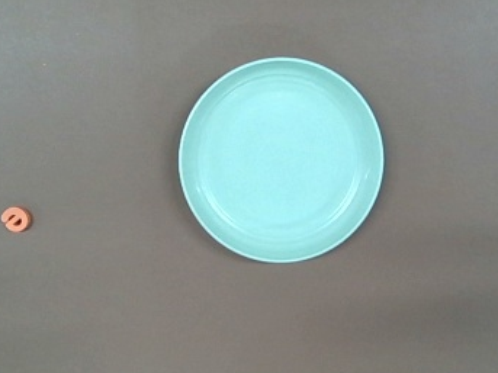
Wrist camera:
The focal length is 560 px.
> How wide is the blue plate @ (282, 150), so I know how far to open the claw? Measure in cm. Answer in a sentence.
For the blue plate @ (282, 150), the width is 20 cm.
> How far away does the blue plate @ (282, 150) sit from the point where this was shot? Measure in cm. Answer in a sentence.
From the viewpoint of this photo, the blue plate @ (282, 150) is 56 cm away.
